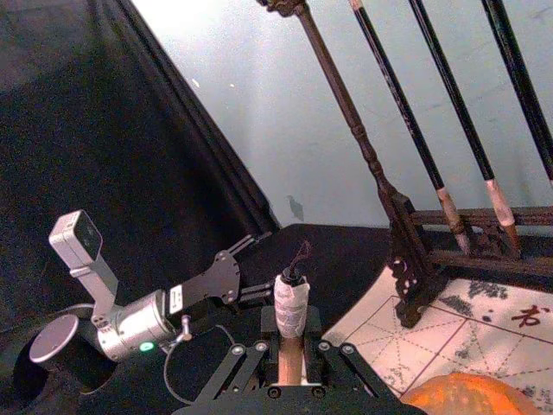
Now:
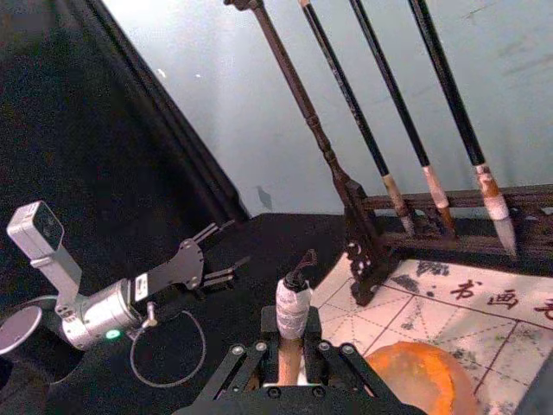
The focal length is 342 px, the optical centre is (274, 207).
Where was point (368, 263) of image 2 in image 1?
[414, 281]
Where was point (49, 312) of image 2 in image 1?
[85, 321]
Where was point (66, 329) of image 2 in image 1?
[102, 340]
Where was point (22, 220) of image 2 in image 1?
[63, 229]
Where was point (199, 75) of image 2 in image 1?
[233, 85]
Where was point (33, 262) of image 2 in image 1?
[72, 271]
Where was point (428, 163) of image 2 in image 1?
[492, 177]
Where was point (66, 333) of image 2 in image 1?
[101, 343]
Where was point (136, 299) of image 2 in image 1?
[171, 312]
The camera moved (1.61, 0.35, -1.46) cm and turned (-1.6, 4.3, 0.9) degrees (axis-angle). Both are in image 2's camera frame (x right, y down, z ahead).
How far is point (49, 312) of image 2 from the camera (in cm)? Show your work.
Same point in image 1: (85, 321)
Lens distortion: small
Corrected for the turn = (85, 321) rotated by (1.6, -4.3, -0.9) degrees = (54, 319)
Shift in y = 319 - 312 = 7 px, too small to triangulate
Estimated depth ≈ 39.0 cm
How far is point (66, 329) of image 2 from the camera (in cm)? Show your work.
Same point in image 1: (102, 340)
Lens distortion: small
Corrected for the turn = (102, 340) rotated by (1.6, -4.3, -0.9) degrees = (73, 337)
Shift in y = 337 - 329 = 8 px, too small to triangulate
Estimated depth ≈ 37.7 cm
